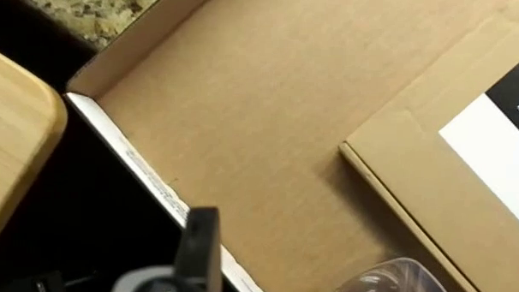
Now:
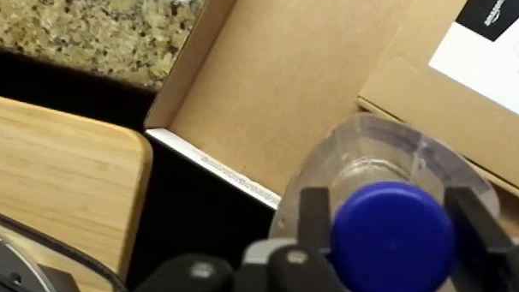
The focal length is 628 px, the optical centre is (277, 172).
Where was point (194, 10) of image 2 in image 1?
out of view
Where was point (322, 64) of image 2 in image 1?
[310, 89]
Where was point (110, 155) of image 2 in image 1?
[8, 109]
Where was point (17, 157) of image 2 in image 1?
out of view
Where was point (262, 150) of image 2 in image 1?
[204, 166]
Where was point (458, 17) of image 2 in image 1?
[489, 90]
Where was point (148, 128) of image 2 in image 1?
[71, 92]
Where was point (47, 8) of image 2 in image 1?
out of view
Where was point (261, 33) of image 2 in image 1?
[250, 27]
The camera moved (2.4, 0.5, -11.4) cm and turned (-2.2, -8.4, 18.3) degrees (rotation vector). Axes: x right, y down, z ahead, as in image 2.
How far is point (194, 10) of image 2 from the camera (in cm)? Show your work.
Match in image 1: out of view, so can't triangulate
Depth by eye ≈ 56.5 cm
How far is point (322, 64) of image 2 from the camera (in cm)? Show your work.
Match in image 1: (310, 89)
Lens distortion: small
Corrected for the turn = (310, 89) rotated by (2.2, 8.4, -18.3) degrees = (370, 42)
Shift in x = 370 − 322 = 48 px
Pixels from centre = 370 − 277 = 93 px
Depth = (focal length × move right − pixels from centre × move ahead) ÷ shift = (628 × 2.4 − 93 × (-11.4)) ÷ 48 = (1507.2 − (-1060.2)) ÷ 48 = 2567.4 ÷ 48 = 53.5 cm
